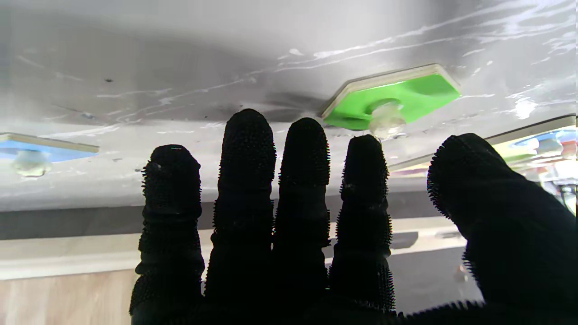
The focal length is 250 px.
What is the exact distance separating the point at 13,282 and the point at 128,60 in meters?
0.56

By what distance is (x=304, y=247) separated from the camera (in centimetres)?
9.0

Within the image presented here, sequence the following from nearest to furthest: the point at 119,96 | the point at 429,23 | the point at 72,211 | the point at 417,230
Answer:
the point at 429,23 < the point at 119,96 < the point at 72,211 < the point at 417,230

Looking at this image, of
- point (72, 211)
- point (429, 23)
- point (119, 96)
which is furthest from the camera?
point (72, 211)

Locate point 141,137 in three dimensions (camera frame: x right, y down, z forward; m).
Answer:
(-0.066, -0.013, 0.114)

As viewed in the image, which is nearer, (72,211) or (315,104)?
(315,104)

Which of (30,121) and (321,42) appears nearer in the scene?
(321,42)

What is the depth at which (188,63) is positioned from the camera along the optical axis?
64 mm

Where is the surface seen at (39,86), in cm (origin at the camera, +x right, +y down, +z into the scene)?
(-6.8, -2.2, 6.7)

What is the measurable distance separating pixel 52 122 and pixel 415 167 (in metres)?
0.27

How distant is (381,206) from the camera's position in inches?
4.03

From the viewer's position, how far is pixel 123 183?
0.740 feet

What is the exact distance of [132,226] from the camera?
0.46 meters

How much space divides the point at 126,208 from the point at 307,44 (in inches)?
20.10

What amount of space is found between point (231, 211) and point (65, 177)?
179 millimetres

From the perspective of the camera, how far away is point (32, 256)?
0.40 m

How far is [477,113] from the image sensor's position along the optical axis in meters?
0.12

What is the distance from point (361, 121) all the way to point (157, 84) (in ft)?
0.26

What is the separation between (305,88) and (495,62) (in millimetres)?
58

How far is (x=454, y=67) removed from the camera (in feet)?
0.25

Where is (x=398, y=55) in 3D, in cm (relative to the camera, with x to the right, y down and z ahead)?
(3.1, -3.0, 6.7)

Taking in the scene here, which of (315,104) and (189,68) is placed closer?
(189,68)

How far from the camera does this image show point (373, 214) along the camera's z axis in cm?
10.1
